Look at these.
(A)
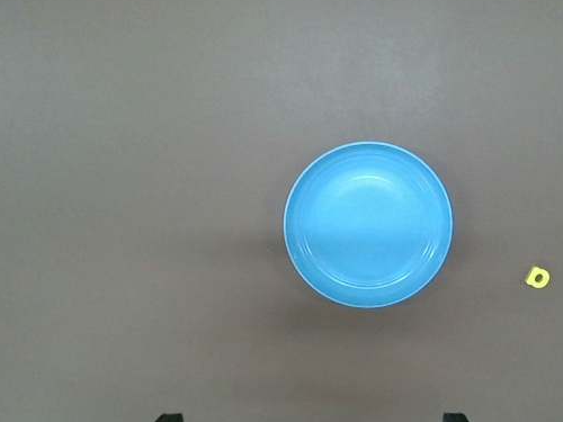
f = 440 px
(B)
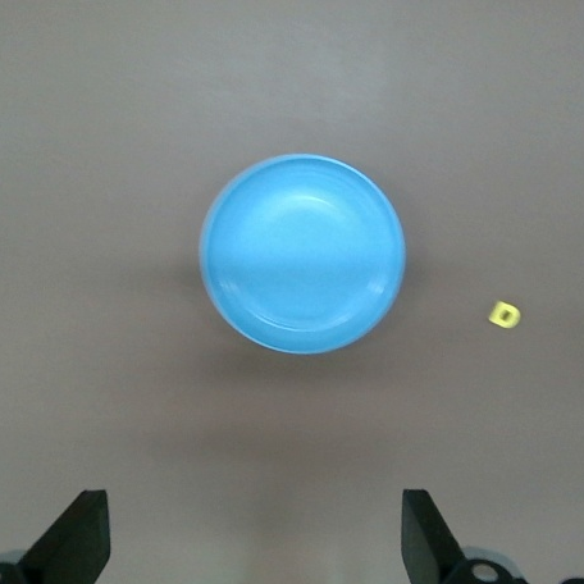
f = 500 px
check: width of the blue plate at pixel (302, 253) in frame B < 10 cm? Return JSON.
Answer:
{"estimate": false}
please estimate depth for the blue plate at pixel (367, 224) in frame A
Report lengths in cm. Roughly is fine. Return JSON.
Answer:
{"estimate_cm": 53}
